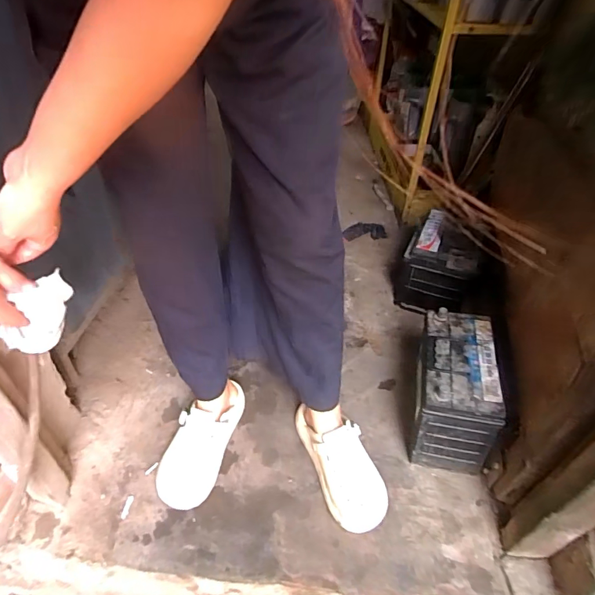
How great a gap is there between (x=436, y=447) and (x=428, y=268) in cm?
45.4

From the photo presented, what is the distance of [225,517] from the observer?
2.342 ft

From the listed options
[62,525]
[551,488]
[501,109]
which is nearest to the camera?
[551,488]

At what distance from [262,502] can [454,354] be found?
0.429 m

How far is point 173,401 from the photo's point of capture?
877 mm

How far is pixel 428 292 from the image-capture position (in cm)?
104.6

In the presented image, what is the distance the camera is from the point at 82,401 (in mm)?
865

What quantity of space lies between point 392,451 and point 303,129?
2.055ft

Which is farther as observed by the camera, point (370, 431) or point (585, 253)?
point (370, 431)

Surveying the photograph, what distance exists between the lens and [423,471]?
2.552 ft

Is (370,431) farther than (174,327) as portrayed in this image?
Yes

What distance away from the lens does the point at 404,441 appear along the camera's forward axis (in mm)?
825

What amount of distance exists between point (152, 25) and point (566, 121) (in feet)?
2.440

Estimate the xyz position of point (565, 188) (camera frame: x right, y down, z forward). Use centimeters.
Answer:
(43.7, -17.7, 67.7)

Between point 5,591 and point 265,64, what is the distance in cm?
90.8

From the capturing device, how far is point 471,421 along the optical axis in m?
0.663

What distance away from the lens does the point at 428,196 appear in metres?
1.298

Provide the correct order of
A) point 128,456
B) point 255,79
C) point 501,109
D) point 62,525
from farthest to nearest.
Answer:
point 501,109
point 128,456
point 62,525
point 255,79

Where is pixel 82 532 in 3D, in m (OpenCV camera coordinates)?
(-0.355, 0.387, 0.684)

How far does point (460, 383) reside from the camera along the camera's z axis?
693 mm

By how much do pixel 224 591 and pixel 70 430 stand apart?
40.1cm

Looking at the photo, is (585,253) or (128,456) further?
(128,456)

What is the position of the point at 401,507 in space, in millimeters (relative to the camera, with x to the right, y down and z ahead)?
(181, 367, 726)
